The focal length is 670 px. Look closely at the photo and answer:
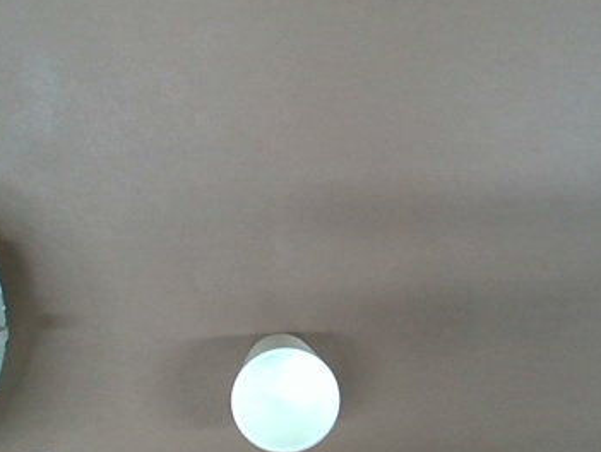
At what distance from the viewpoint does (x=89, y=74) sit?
1.700ft

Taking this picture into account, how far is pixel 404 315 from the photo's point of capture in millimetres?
556

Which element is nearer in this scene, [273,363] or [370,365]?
[273,363]

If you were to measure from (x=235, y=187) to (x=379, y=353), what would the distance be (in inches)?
7.22

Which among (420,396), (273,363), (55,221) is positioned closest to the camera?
(273,363)

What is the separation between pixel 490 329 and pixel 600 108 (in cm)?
20.5

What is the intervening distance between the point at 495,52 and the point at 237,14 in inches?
8.28

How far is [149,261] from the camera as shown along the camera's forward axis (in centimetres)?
53.5

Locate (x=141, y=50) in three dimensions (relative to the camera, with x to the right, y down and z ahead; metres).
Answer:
(-0.124, -0.137, 0.520)

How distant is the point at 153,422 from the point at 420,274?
0.254 m

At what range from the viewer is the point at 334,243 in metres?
0.546

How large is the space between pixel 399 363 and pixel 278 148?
0.207 metres

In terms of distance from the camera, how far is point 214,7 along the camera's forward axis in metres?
0.522

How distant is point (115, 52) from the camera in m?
0.518

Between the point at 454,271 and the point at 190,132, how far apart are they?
24.5 centimetres

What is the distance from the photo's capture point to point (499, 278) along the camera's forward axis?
1.835ft

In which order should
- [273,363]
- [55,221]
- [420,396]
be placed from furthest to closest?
1. [420,396]
2. [55,221]
3. [273,363]

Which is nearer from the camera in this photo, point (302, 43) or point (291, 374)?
point (291, 374)

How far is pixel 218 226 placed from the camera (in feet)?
1.762

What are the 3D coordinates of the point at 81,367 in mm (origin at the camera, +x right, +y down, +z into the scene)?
(-180, 116, 538)

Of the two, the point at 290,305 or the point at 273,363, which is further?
the point at 290,305

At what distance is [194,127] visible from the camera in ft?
1.734

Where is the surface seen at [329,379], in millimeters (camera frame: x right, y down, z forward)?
(21, 109, 469)
